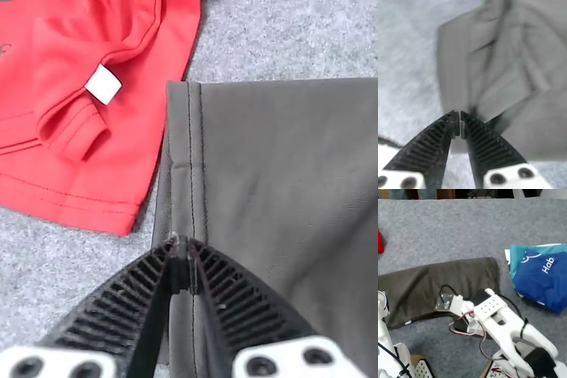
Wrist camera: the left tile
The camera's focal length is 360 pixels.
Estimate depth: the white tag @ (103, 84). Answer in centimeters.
About 19.7cm.
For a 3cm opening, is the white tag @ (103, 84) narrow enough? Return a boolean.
True
